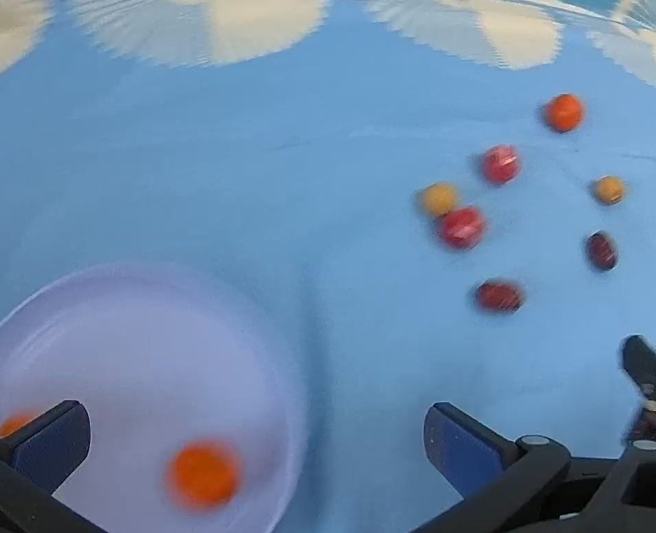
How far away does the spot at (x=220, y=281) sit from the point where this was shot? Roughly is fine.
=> It's roughly 0.32 m from the lens.
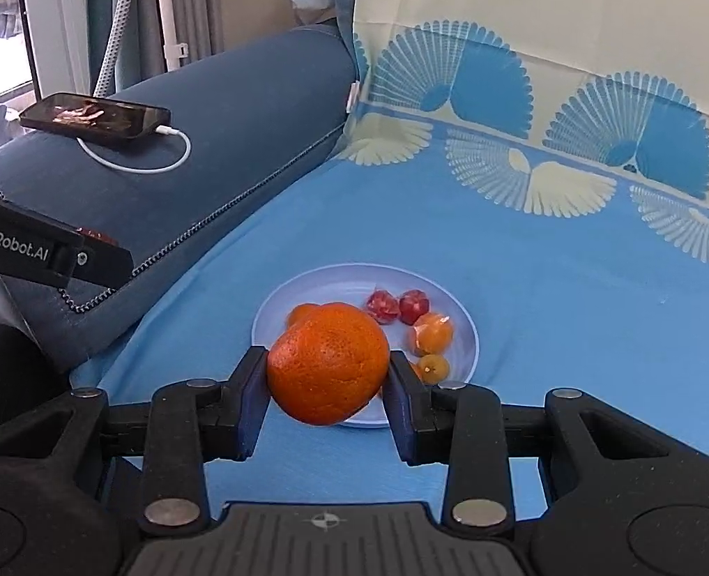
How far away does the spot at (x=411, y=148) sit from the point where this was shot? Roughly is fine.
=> It's roughly 0.78 m from the lens.
